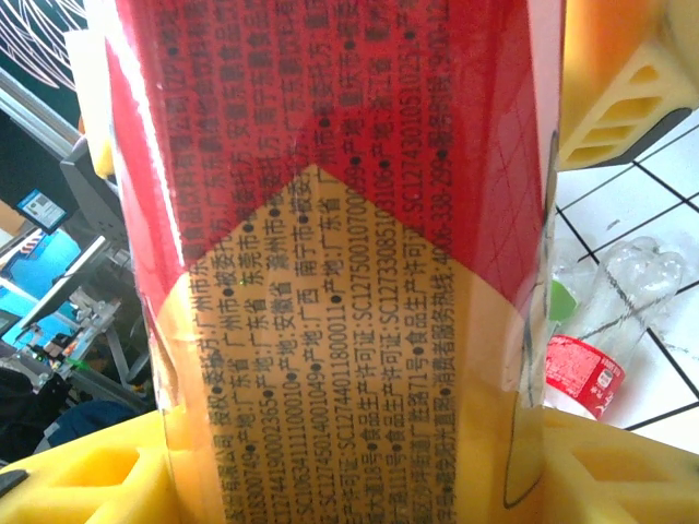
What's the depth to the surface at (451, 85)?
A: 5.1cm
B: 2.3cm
A
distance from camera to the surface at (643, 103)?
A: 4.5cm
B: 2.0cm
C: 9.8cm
C
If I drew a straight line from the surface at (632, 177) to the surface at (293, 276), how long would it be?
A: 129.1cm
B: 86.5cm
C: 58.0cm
C
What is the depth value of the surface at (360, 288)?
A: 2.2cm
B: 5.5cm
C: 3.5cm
B
